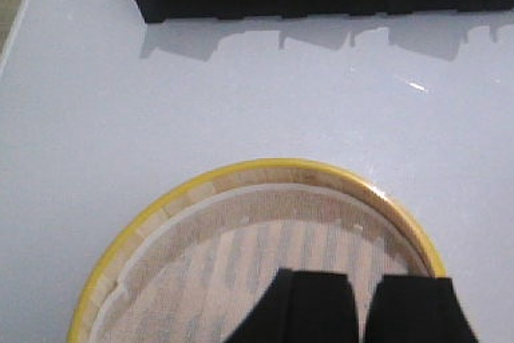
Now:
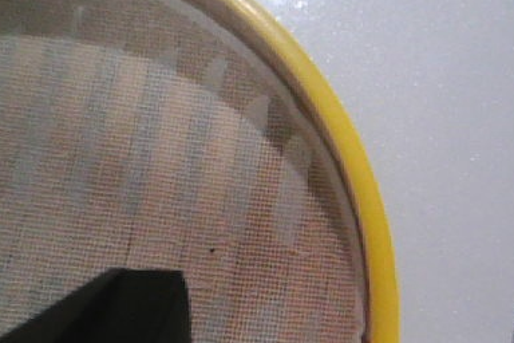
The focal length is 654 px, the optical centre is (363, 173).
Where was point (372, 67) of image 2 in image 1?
[436, 219]
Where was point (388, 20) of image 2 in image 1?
[442, 196]
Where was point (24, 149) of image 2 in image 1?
[275, 271]
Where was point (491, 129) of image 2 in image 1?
[505, 242]
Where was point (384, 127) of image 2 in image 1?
[446, 248]
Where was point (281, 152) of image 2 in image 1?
[394, 259]
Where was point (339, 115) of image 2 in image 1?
[418, 227]
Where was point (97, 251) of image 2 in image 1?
hidden
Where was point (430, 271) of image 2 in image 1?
[481, 318]
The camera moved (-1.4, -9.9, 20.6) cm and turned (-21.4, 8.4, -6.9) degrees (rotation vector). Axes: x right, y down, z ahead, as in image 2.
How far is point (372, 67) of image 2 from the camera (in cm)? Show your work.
Match in image 1: (436, 219)
Lens distortion: small
Corrected for the turn = (436, 219) rotated by (21.4, -8.4, 6.9) degrees = (349, -28)
Shift in y = -28 - 67 = -95 px
Pixels from centre = -28 - 173 = -201 px
Depth = (focal length · move down - pixels from centre · move ahead) / shift = (654 · (-9.9) - (-201) · 20.6) / (-95) = (-6474.6 - (-4140.6)) / (-95) = -2334 / (-95) = 24.6 cm
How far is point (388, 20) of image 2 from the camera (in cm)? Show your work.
Match in image 1: (442, 196)
Lens distortion: small
Corrected for the turn = (442, 196) rotated by (21.4, -8.4, 6.9) degrees = (358, -52)
Shift in y = -52 - 20 = -72 px
Pixels from centre = -52 - 173 = -225 px
Depth = (focal length · move down - pixels from centre · move ahead) / shift = (654 · (-9.9) - (-225) · 20.6) / (-72) = (-6474.6 - (-4635)) / (-72) = -1839.6 / (-72) = 25.5 cm
